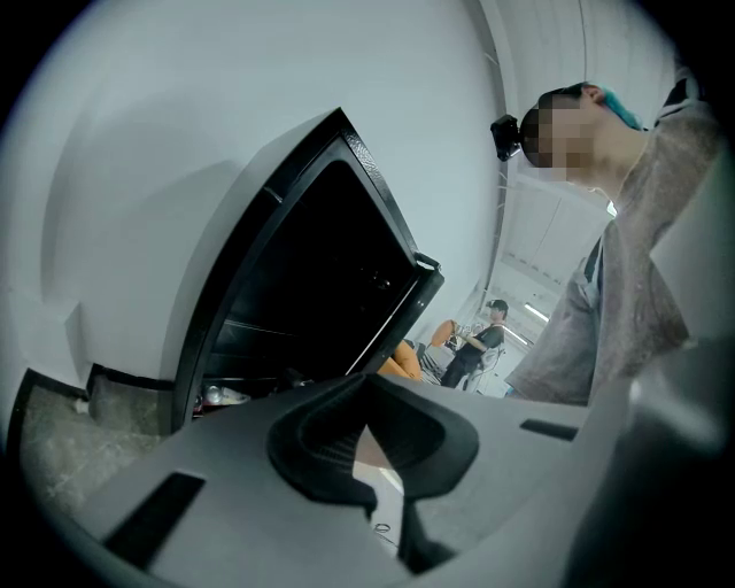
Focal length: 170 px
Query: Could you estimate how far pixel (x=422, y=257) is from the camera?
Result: ~0.39 m
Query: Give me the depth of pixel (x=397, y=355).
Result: ~1.34 m
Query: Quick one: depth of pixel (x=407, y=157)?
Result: ~0.64 m
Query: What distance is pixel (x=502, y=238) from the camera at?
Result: ~2.12 m
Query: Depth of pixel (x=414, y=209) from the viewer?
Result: ~0.85 m
